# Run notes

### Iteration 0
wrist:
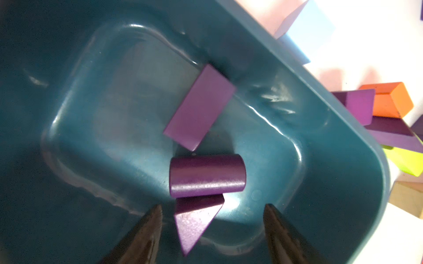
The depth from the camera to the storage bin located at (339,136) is 9.8 cm.
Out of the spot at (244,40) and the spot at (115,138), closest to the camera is the spot at (244,40).

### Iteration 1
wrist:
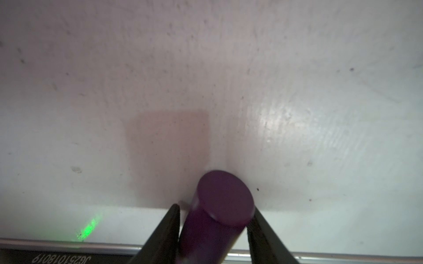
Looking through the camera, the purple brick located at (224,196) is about 7.7 cm away.

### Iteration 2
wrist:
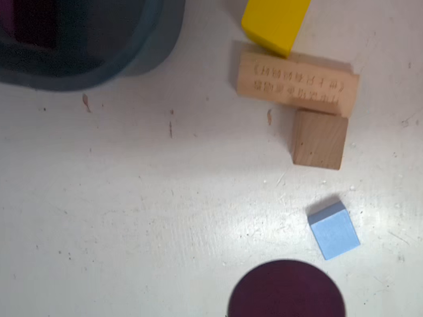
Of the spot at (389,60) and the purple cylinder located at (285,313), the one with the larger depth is the spot at (389,60).
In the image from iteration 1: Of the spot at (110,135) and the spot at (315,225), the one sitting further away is the spot at (315,225).
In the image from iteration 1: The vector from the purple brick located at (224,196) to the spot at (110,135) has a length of 6.7 cm.
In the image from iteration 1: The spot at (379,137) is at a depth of 7.7 cm.
